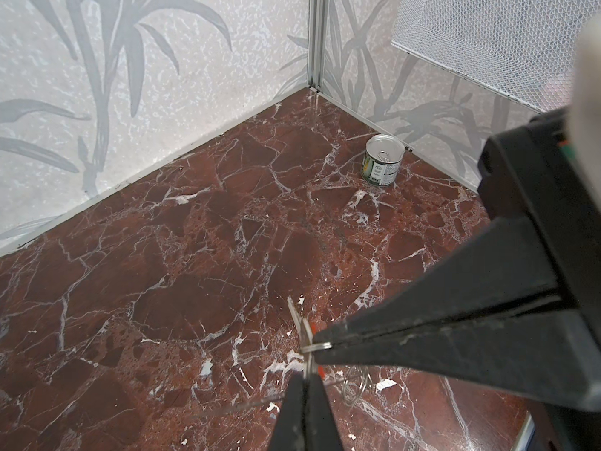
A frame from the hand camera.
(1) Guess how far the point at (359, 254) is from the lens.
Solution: It's roughly 49.4cm from the lens.
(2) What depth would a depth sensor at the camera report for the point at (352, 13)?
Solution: Approximately 65.2cm.
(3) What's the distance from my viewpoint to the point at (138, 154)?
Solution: Estimated at 59.6cm.
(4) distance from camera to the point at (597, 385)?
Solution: 6.1cm from the camera.
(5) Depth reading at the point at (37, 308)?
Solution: The point at (37, 308) sits about 43.5cm away.
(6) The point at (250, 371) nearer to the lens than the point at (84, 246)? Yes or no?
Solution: yes
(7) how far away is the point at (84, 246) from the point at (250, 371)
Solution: Around 35.0cm, point to point.
